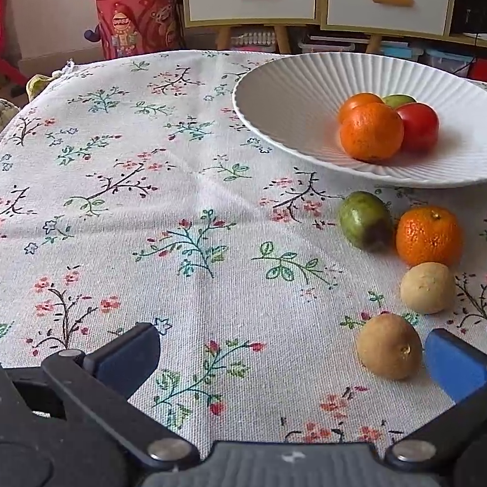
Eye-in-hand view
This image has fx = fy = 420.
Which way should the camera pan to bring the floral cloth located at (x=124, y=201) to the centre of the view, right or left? left
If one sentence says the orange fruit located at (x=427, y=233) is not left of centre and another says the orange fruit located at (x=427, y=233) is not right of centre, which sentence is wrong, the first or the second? the second
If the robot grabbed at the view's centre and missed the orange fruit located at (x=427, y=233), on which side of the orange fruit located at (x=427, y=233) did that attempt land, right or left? left
